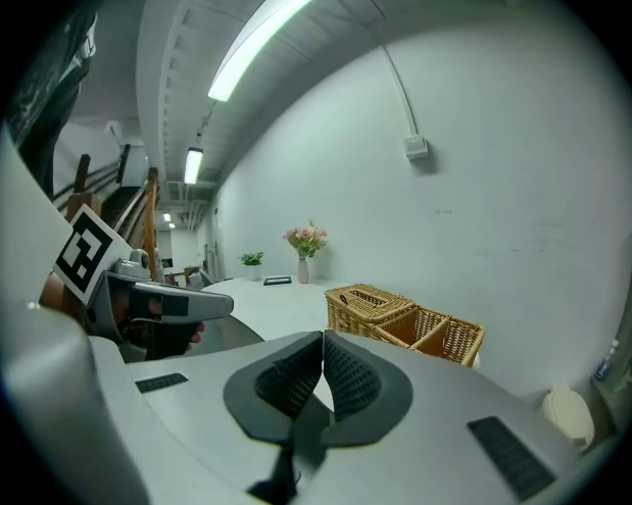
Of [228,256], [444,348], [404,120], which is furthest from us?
[228,256]

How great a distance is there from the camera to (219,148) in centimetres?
229.2

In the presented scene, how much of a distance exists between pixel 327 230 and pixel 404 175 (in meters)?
0.495

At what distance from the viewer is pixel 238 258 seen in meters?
2.138

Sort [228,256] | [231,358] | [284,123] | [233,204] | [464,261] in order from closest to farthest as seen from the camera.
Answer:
[231,358]
[464,261]
[284,123]
[233,204]
[228,256]

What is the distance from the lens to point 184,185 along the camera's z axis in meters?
2.967

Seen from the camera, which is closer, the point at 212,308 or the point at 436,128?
the point at 212,308

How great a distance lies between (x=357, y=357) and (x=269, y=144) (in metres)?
1.826

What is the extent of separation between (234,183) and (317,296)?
95.91 inches

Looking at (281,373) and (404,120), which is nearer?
(281,373)

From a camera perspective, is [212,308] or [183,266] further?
[183,266]

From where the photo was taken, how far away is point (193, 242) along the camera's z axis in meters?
4.501

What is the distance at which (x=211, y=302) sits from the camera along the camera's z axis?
0.476 feet

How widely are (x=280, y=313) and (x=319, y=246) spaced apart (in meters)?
0.439

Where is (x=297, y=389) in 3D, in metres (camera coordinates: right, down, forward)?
(-0.012, 0.085, 0.077)

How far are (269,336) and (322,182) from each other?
2.809 ft

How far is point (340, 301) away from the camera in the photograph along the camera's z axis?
319 millimetres

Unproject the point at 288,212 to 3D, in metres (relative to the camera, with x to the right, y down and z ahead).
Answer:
(-0.213, -0.306, 1.164)

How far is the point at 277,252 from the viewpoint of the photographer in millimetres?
1314

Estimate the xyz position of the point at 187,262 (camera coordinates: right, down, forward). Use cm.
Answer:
(-419.4, 31.7, 424.3)

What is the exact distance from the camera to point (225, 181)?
2.710 m

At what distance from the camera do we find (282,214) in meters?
1.229

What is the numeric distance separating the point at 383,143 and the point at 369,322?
2.545 feet
